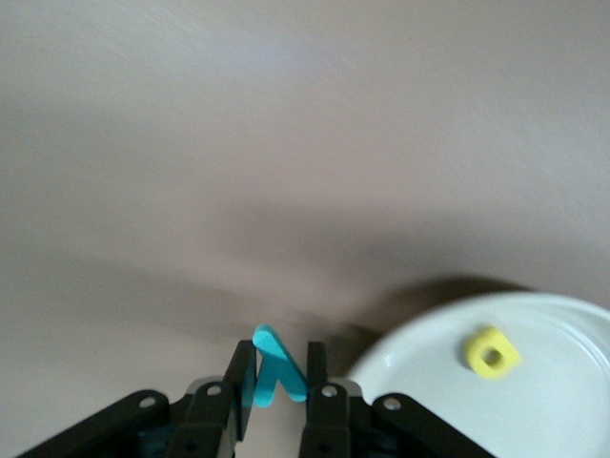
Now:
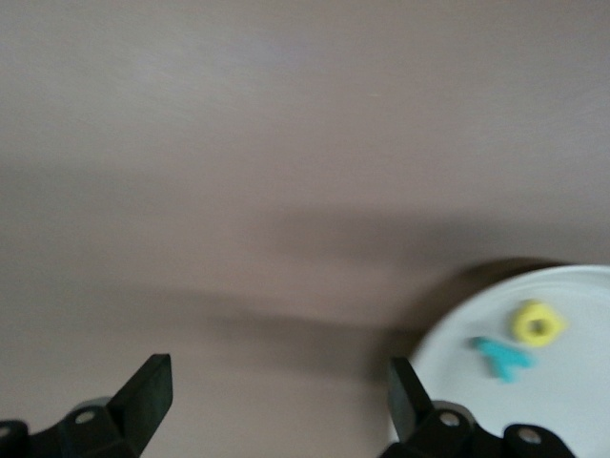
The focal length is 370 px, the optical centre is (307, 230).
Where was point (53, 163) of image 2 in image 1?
out of view
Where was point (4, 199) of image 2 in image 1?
out of view
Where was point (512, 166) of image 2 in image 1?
[493, 177]
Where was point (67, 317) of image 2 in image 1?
out of view
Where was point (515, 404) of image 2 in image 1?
hidden
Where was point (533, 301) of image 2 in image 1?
[489, 328]
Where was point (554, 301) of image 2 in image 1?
[513, 330]
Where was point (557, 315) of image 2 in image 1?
[510, 348]
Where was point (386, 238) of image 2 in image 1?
[344, 234]
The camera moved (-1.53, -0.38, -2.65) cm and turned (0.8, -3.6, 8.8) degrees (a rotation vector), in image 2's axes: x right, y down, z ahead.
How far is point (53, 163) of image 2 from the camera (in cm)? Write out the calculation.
Same point in image 1: out of view, so can't triangulate
Depth ≈ 22.0 cm
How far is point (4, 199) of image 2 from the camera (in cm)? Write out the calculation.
Same point in image 1: out of view, so can't triangulate
Depth ≈ 22.5 cm
